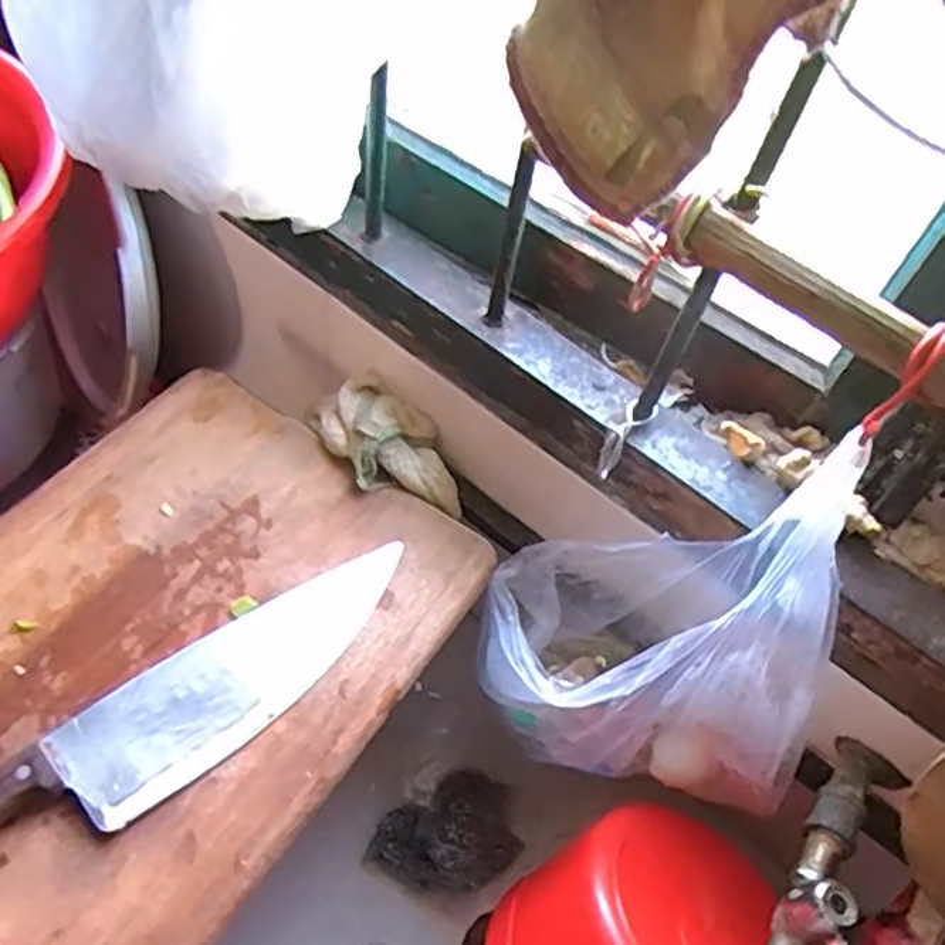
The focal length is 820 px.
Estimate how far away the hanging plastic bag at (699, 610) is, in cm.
50.3
